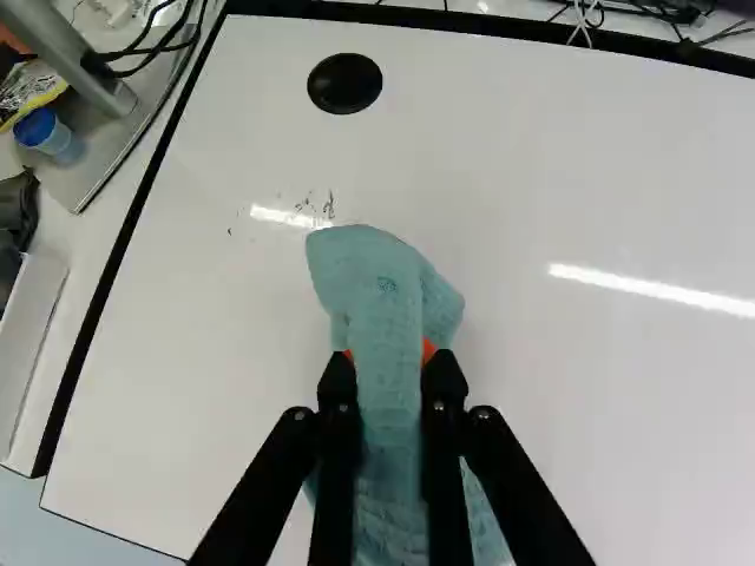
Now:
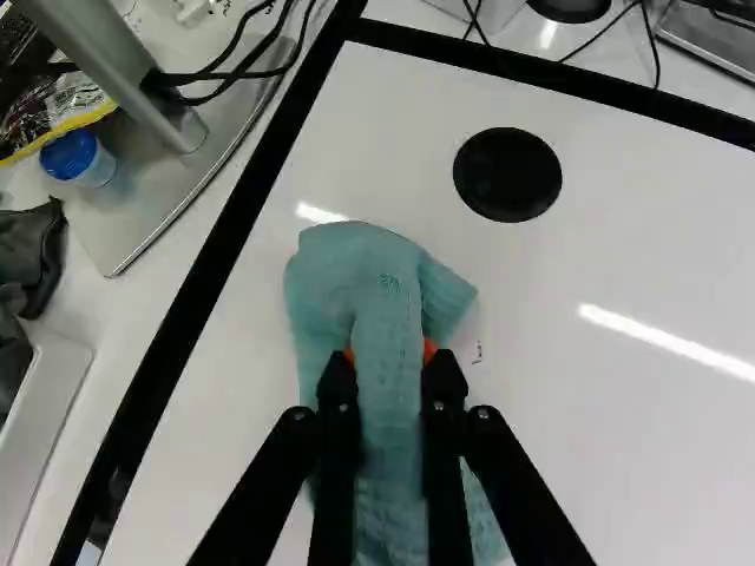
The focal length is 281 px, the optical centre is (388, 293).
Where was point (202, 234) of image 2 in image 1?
[141, 172]
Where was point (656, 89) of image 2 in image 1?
[449, 12]
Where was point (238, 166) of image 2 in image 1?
[164, 120]
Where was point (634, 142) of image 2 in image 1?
[434, 51]
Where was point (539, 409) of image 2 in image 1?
[373, 227]
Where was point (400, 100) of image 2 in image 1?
[269, 48]
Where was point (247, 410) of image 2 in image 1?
[176, 261]
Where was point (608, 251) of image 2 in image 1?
[416, 124]
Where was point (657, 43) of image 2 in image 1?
out of view
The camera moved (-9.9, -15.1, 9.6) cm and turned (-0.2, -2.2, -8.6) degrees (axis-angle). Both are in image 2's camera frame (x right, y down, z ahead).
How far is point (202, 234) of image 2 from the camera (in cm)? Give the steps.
In image 1: (141, 172)
Lens distortion: small
Without the rotation = (141, 172) rotated by (0.2, 2.2, 8.6) degrees = (179, 141)
Disparity in y = 141 - 234 = -93 px
Pixels from centre = 141 - 293 = -152 px
Depth = (focal length · move down - pixels from centre · move ahead) / disparity = (281 · (-15.1) - (-152) · 9.6) / (-93) = (-4243.1 - (-1459.2)) / (-93) = -2783.9 / (-93) = 29.9 cm
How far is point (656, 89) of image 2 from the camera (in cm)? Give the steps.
In image 1: (449, 12)
Lens distortion: too large to triangulate
Depth by eye ≈ 23.9 cm
